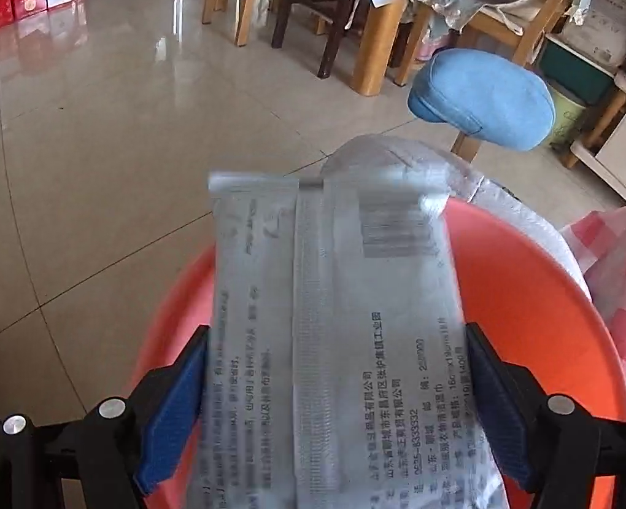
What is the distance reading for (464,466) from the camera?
0.269 feet

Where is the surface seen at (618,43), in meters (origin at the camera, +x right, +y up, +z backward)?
(1.124, 0.774, -0.887)

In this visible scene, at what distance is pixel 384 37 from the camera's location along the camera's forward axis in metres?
1.067

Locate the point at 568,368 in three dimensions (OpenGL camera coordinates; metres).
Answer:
(0.131, -0.062, -0.159)

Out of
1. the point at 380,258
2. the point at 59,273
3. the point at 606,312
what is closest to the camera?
the point at 380,258

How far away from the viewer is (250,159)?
0.970 metres

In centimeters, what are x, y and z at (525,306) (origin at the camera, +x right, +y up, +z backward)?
(11.4, -2.9, -17.9)

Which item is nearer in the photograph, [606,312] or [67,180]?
[606,312]

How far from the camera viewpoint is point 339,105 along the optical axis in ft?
3.888

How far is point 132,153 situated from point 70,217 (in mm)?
256

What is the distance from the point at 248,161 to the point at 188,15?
49.87 inches

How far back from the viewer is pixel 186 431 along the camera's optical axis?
0.085m

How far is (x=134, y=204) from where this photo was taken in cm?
82.4

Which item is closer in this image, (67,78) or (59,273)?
(59,273)

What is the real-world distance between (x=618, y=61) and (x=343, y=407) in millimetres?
1571

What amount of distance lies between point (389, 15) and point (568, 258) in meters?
1.072

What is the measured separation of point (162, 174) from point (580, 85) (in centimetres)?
146.4

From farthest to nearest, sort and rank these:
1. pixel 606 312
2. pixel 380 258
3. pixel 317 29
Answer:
pixel 317 29 > pixel 606 312 > pixel 380 258

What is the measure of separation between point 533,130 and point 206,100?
973mm

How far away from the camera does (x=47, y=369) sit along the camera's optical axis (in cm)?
56.0

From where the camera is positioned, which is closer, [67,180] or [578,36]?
[67,180]

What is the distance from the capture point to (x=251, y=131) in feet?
3.416

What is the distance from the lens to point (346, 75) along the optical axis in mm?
1283
